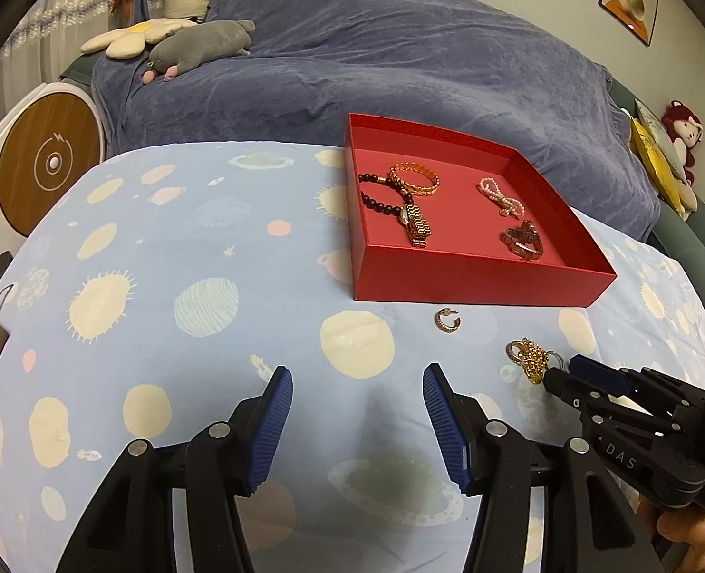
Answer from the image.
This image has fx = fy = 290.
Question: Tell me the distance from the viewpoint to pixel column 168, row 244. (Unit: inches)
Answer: around 8.2 in

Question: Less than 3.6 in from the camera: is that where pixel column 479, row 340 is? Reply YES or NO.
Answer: NO

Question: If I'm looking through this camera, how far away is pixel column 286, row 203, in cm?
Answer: around 25.6 cm

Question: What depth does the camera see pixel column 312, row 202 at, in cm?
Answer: around 26.1 cm

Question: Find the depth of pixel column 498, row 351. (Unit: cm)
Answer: around 18.4 cm

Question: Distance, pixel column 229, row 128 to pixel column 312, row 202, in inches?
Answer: around 26.3 in

